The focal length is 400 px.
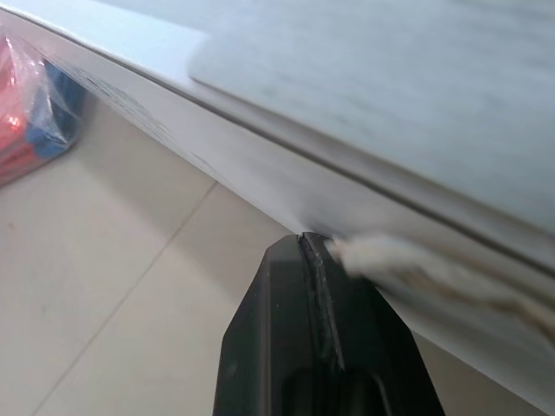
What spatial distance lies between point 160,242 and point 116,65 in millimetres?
137

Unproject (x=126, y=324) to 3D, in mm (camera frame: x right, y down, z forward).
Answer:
(-75, 58, 200)

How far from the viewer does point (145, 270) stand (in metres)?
0.210

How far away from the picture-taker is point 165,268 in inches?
7.86

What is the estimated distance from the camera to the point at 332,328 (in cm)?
6.1

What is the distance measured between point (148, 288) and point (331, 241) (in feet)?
0.475

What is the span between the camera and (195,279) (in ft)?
0.604

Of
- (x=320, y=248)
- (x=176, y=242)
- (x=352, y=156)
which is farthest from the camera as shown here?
(x=176, y=242)

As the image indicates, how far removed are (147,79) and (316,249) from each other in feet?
0.152

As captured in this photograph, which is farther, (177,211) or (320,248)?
(177,211)

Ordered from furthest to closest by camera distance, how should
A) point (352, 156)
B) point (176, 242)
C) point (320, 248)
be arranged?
point (176, 242)
point (320, 248)
point (352, 156)

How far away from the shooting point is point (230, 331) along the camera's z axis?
0.227ft

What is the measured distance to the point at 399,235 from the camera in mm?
61

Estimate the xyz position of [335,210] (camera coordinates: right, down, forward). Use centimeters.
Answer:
(1.1, 0.0, 7.3)

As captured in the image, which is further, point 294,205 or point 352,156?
point 294,205

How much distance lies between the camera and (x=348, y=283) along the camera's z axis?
68 mm

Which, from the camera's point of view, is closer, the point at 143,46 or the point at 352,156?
the point at 352,156

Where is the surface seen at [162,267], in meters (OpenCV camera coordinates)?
(-0.057, 0.030, 0.201)

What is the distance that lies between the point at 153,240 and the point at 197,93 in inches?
6.41

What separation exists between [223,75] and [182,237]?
0.146 metres

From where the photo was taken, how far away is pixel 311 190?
7.2cm

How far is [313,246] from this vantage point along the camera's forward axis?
7.9 cm

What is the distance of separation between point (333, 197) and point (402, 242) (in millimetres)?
13
